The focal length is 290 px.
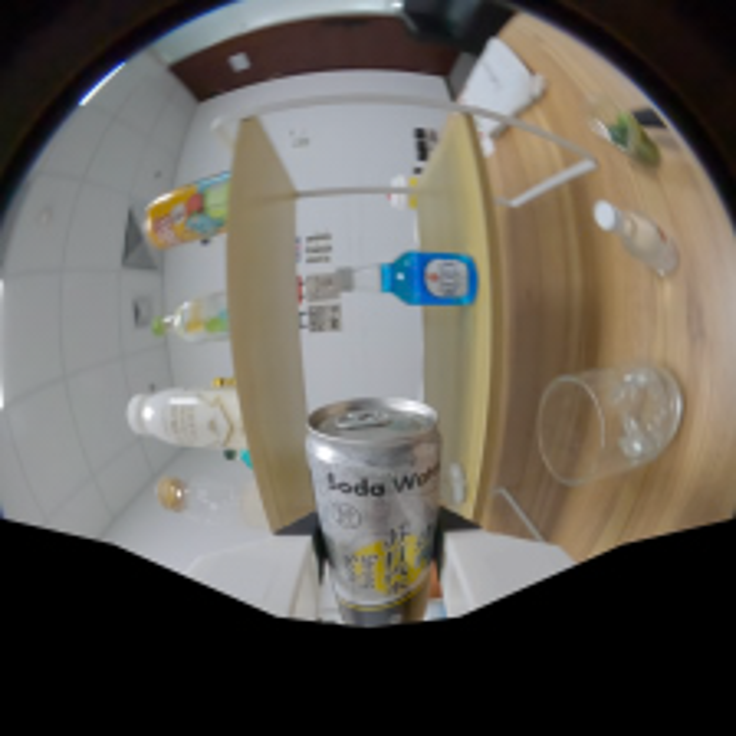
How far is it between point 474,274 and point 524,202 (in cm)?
26.4

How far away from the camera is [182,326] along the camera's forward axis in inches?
7.45

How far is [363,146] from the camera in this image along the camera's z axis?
5.576 feet

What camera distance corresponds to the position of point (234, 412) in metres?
0.199

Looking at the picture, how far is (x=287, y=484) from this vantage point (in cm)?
24.4

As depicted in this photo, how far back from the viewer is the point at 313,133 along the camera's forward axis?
1650mm

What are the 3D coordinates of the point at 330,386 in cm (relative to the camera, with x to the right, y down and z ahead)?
(-27.7, 11.7, 207.9)

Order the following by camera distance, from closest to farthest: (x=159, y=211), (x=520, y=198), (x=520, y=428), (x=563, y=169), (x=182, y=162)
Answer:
1. (x=159, y=211)
2. (x=563, y=169)
3. (x=520, y=198)
4. (x=520, y=428)
5. (x=182, y=162)

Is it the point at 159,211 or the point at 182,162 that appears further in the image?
the point at 182,162

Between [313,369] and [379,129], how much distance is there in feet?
6.580

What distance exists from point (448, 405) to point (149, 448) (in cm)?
221.5

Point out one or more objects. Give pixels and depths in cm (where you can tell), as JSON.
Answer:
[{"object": "blue-labelled bottle", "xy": [432, 280], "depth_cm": 18.3}, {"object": "silver soda water can", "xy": [379, 501]}, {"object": "wooden counter", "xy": [543, 280], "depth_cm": 31.2}, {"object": "small clear bottle", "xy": [632, 234]}, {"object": "clear glass", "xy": [609, 425]}]

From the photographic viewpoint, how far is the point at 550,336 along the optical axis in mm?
315

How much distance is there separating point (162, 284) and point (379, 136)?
2.115 meters

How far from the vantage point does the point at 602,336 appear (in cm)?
21.6

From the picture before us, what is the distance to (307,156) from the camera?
66.96 inches

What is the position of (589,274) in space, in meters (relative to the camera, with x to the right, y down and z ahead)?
(0.234, -0.102, 0.222)

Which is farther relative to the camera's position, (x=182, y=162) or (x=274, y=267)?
(x=182, y=162)
